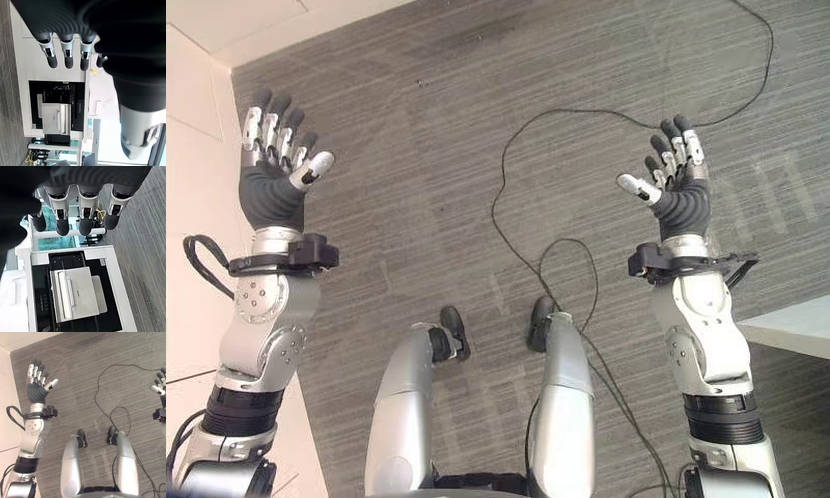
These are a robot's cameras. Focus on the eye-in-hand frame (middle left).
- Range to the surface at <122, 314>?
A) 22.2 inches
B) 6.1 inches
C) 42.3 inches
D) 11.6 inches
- C) 42.3 inches
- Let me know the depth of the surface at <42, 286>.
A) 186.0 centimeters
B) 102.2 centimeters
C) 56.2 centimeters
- B) 102.2 centimeters
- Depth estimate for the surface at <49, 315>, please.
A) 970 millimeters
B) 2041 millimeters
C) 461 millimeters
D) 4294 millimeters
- A) 970 millimeters
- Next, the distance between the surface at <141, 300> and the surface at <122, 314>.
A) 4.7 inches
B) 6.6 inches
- B) 6.6 inches
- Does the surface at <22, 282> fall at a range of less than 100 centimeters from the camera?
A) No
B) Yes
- A) No
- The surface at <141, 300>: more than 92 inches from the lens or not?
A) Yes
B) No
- B) No
